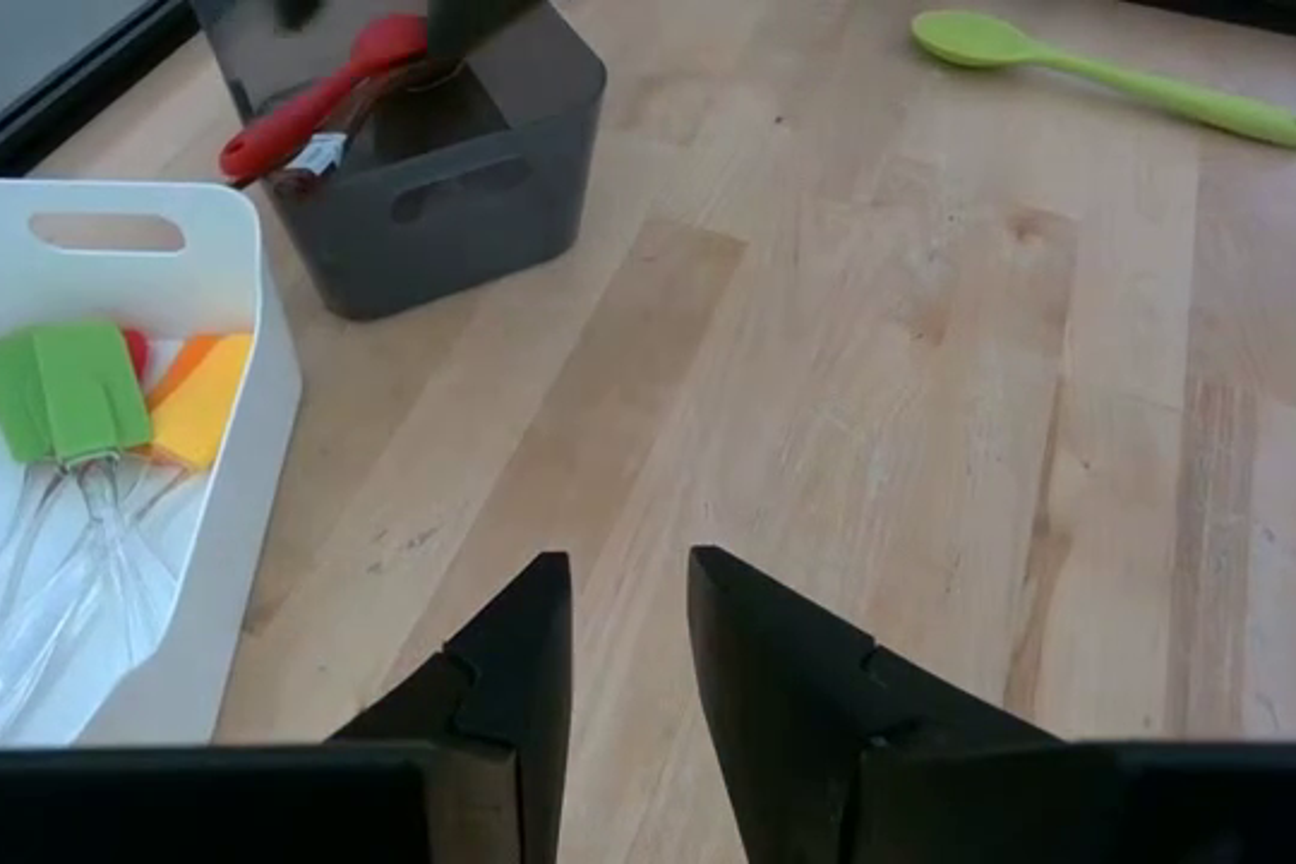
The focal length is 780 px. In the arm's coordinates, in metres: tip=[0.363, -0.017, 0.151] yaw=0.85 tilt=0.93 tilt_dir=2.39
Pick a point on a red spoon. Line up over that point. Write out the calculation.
Red spoon: pixel (390, 44)
Going straight down, the gripper lands at: (563, 778)
Offset right in the picture ≈ -0.083 m
Offset up in the picture ≈ 0.311 m
Picture right, in the arm's axes = (cos(yaw), sin(yaw)) = (cos(0.85), sin(0.85)) = (0.660, 0.751)
Picture up, in the arm's axes = (-sin(yaw), cos(yaw)) = (-0.751, 0.660)
Move = offset right × picture right + offset up × picture up = -0.083 × (0.660, 0.751) + 0.311 × (-0.751, 0.660) = (-0.288, 0.143) m
New position = tip + move = (0.363, -0.017) + (-0.288, 0.143) = (0.075, 0.126) m
Length of the move = √((-0.288)² + 0.143²) = 0.322 m
Lined up before moving (within 0.02 m)? 0.322 ≥ 0.02, so no
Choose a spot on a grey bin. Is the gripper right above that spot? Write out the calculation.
Grey bin: pixel (450, 205)
Going straight down, the gripper lands at: (563, 778)
Offset right in the picture ≈ -0.046 m
Offset up in the picture ≈ 0.199 m
Picture right, in the arm's axes = (cos(yaw), sin(yaw)) = (cos(0.85), sin(0.85)) = (0.660, 0.751)
Picture up, in the arm's axes = (-sin(yaw), cos(yaw)) = (-0.751, 0.660)
Move = offset right × picture right + offset up × picture up = -0.046 × (0.660, 0.751) + 0.199 × (-0.751, 0.660) = (-0.180, 0.097) m
New position = tip + move = (0.363, -0.017) + (-0.180, 0.097) = (0.183, 0.080) m
Length of the move = √((-0.180)² + 0.097²) = 0.204 m
Lined up (within 0.02 m)? 0.204 ≥ 0.02, so no
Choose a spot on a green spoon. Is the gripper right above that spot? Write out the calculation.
Green spoon: pixel (966, 37)
Going straight down, the gripper lands at: (563, 778)
Offset right in the picture ≈ 0.220 m
Offset up in the picture ≈ 0.373 m
Picture right, in the arm's axes = (cos(yaw), sin(yaw)) = (cos(0.85), sin(0.85)) = (0.660, 0.751)
Picture up, in the arm's axes = (-sin(yaw), cos(yaw)) = (-0.751, 0.660)
Move = offset right × picture right + offset up × picture up = 0.220 × (0.660, 0.751) + 0.373 × (-0.751, 0.660) = (-0.135, 0.411) m
New position = tip + move = (0.363, -0.017) + (-0.135, 0.411) = (0.228, 0.394) m
Length of the move = √((-0.135)² + 0.411²) = 0.433 m
Lined up (within 0.02 m)? 0.433 ≥ 0.02, so no
